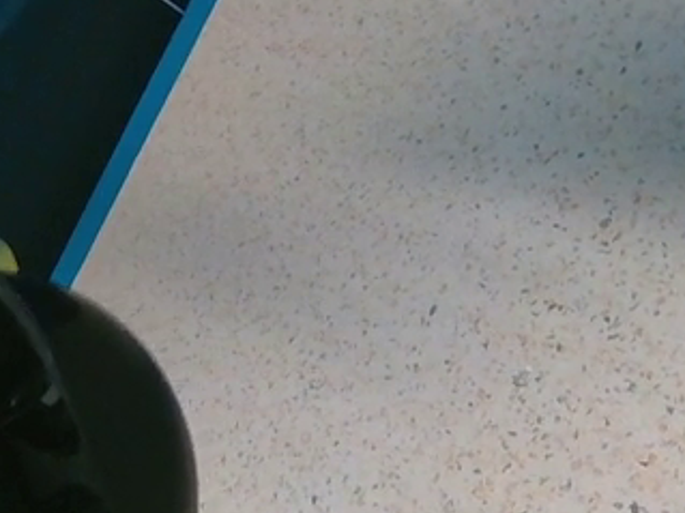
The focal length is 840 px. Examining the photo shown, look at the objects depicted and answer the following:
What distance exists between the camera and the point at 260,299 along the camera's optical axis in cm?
49.3

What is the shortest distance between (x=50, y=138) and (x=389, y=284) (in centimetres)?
44.2

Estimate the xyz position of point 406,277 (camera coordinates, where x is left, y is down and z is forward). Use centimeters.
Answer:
(-3.1, 1.1, 41.8)

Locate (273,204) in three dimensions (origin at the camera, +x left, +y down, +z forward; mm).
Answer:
(43, -31, 529)

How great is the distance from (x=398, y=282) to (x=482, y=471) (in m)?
0.114

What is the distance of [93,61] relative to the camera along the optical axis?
0.754 m

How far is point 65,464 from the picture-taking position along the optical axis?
0.285 ft

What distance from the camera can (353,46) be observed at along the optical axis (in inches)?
21.46

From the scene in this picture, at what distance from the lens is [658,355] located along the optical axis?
310mm

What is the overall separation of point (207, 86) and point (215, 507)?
357 millimetres

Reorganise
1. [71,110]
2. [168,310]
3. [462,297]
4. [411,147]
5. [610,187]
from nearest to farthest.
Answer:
[610,187] < [462,297] < [411,147] < [168,310] < [71,110]

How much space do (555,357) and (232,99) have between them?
0.371 metres

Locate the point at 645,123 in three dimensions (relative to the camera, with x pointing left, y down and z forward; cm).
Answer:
(-12.2, -5.3, 36.3)

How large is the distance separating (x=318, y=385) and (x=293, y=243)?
10.4 cm

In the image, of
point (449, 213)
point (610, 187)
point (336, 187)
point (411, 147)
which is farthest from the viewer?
point (336, 187)

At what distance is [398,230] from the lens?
17.21 inches

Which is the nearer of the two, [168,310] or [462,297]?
[462,297]

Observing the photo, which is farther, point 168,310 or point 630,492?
point 168,310

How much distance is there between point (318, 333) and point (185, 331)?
129 millimetres

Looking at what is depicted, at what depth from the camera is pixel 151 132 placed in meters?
0.710

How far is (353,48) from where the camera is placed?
545 millimetres

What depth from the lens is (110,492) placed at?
0.085 m

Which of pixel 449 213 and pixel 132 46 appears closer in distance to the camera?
pixel 449 213
